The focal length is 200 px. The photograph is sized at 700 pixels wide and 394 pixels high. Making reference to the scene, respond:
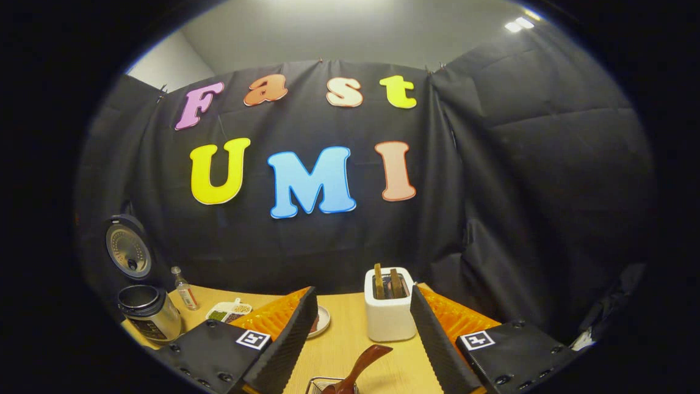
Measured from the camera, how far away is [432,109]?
945mm

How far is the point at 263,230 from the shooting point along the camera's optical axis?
0.776m

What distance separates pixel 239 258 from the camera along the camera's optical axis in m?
0.739

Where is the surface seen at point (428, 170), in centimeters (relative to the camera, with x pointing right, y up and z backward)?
(37.8, 15.3, -89.6)

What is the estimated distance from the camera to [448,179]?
2.782 feet

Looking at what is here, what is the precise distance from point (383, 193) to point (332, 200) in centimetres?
22.9

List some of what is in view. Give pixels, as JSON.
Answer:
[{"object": "wire tray", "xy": [311, 393]}]

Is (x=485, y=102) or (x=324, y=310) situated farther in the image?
(x=485, y=102)

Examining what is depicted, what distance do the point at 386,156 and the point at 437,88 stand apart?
0.650 metres

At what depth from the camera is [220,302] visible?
0.546 m

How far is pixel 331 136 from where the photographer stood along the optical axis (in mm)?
868

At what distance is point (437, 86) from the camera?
3.103 ft

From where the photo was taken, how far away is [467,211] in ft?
2.615

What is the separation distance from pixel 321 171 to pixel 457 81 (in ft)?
3.024

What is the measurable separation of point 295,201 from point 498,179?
852 mm

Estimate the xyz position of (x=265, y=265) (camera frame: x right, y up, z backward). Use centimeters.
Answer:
(-38.1, -33.3, -76.1)

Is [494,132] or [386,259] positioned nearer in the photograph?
[494,132]

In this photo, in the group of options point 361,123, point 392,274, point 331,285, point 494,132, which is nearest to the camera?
point 392,274
